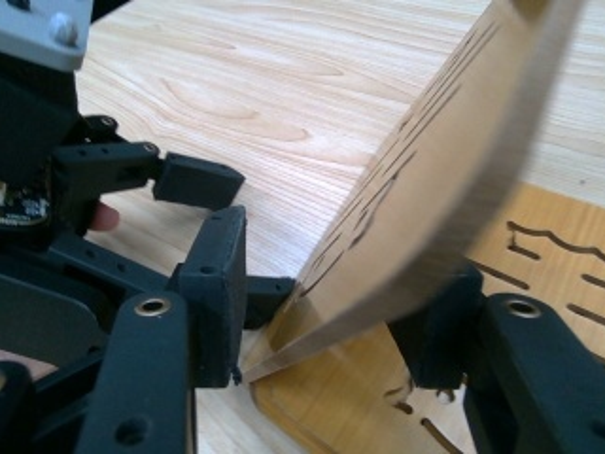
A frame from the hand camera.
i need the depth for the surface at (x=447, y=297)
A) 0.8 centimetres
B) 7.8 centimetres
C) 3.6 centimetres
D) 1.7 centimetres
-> B) 7.8 centimetres
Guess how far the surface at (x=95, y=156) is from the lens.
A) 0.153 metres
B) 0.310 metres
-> A) 0.153 metres
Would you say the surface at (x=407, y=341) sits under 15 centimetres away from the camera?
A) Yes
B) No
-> A) Yes
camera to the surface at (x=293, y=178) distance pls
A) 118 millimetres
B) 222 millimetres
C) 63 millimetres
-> B) 222 millimetres
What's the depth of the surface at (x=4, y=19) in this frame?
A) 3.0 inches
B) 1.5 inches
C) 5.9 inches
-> A) 3.0 inches
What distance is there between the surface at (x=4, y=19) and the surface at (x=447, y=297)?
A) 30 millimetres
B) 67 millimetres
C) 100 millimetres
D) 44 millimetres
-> C) 100 millimetres
